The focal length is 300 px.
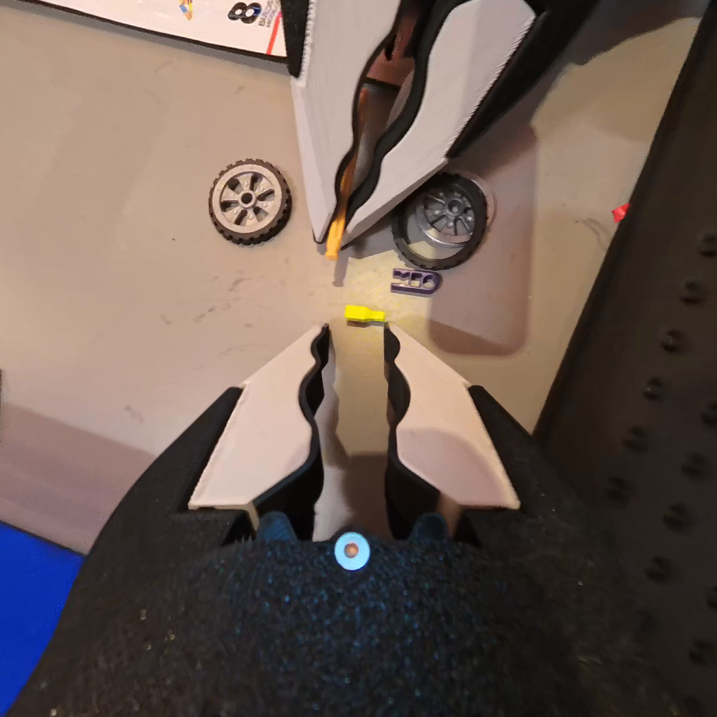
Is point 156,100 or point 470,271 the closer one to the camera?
point 470,271

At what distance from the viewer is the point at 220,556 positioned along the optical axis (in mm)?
51

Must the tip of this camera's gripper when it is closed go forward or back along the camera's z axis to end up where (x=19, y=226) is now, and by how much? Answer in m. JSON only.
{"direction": "forward", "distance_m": 0.028}

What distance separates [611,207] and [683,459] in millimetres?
120

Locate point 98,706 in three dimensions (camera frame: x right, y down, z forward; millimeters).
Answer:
(-32, 42, 37)

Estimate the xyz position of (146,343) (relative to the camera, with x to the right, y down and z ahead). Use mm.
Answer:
(-117, -8, 167)

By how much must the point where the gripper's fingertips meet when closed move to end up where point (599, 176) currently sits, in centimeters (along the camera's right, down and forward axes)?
(12.2, -7.6, 0.0)

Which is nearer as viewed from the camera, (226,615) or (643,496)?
(226,615)

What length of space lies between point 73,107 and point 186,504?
10.20 inches

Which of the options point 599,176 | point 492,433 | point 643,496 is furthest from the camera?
point 599,176

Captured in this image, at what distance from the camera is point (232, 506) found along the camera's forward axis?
0.204 ft

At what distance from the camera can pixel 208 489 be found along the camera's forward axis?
65mm

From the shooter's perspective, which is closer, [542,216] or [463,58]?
[463,58]

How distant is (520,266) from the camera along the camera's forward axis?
152 millimetres

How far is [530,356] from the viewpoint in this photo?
148mm

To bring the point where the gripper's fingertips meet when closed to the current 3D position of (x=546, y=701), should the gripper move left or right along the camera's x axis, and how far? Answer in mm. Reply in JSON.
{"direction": "right", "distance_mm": 23}

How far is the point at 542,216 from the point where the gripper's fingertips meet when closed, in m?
0.110

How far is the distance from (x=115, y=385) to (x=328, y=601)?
17.8cm

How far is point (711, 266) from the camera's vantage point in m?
0.126

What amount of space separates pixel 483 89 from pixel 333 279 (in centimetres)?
9.5

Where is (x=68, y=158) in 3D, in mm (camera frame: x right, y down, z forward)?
(-174, -120, 180)

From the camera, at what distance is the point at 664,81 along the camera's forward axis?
153mm

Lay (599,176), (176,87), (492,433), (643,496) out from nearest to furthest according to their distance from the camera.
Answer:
(492,433) → (643,496) → (599,176) → (176,87)

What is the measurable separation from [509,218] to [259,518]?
171 millimetres

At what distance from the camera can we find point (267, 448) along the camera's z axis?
0.243 feet

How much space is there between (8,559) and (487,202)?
0.937ft

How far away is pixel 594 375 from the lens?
0.432 ft
